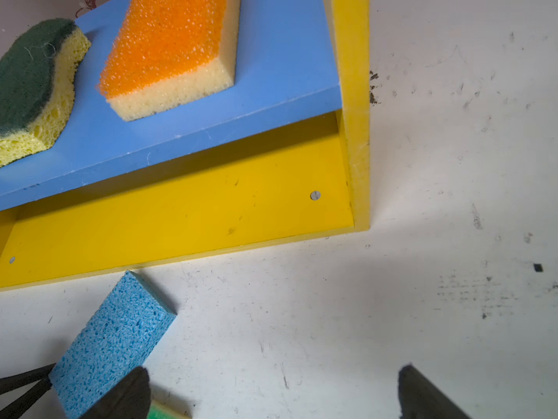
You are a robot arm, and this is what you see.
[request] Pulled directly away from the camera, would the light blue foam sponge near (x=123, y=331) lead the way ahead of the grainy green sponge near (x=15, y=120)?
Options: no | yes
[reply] yes
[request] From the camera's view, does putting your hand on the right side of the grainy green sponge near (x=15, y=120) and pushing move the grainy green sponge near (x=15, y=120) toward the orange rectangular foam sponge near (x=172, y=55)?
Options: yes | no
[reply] no
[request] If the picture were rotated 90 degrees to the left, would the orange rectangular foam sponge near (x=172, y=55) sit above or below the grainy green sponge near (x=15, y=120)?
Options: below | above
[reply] above
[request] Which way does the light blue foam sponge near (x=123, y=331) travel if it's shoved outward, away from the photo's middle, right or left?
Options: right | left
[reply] left
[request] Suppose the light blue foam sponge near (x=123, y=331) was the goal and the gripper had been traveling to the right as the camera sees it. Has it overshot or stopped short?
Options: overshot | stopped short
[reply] overshot
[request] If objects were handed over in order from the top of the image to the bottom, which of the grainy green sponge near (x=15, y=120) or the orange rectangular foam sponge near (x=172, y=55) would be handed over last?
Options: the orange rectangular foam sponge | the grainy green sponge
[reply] the grainy green sponge
